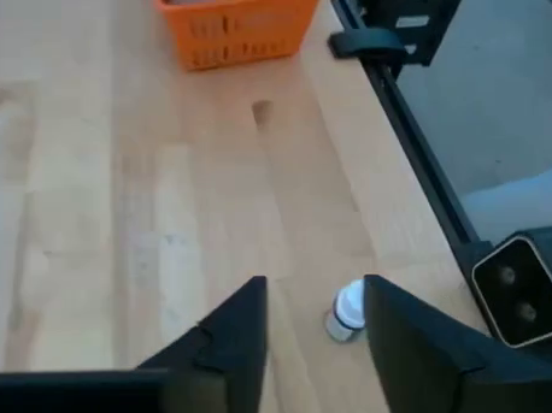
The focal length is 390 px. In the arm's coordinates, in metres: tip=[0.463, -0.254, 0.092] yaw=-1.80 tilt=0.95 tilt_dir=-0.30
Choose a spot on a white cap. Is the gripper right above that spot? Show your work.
White cap: pixel (350, 312)
Spot straight below the gripper: (281, 368)
Gap right in the image ≈ 0.026 m
Gap up in the image ≈ 0.015 m
Image right, in the arm's axes = (cos(yaw), sin(yaw)) = (cos(-1.80), sin(-1.80)) = (-0.227, -0.974)
Image up, in the arm's axes = (-sin(yaw), cos(yaw)) = (0.974, -0.227)
Move = gap right * image right + gap up * image up = 0.026 * (-0.227, -0.974) + 0.015 * (0.974, -0.227) = (0.009, -0.029) m
New position = tip + move = (0.463, -0.254) + (0.009, -0.029) = (0.472, -0.283) m
Distance to move = sqrt(0.009^2 + (-0.029)^2) = 0.030 m
Lined up (within 0.02 m)? 0.030 >= 0.02, so no
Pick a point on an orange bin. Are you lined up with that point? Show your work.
Orange bin: pixel (229, 31)
Spot straight below the gripper: (281, 368)
Gap right in the image ≈ -0.037 m
Gap up in the image ≈ 0.204 m
Image right, in the arm's axes = (cos(yaw), sin(yaw)) = (cos(-1.80), sin(-1.80)) = (-0.227, -0.974)
Image up, in the arm's axes = (-sin(yaw), cos(yaw)) = (0.974, -0.227)
Move = gap right * image right + gap up * image up = -0.037 * (-0.227, -0.974) + 0.204 * (0.974, -0.227) = (0.207, -0.010) m
New position = tip + move = (0.463, -0.254) + (0.207, -0.010) = (0.670, -0.264) m
Distance to move = sqrt(0.207^2 + (-0.010)^2) = 0.207 m
Lined up (within 0.02 m)? 0.207 >= 0.02, so no
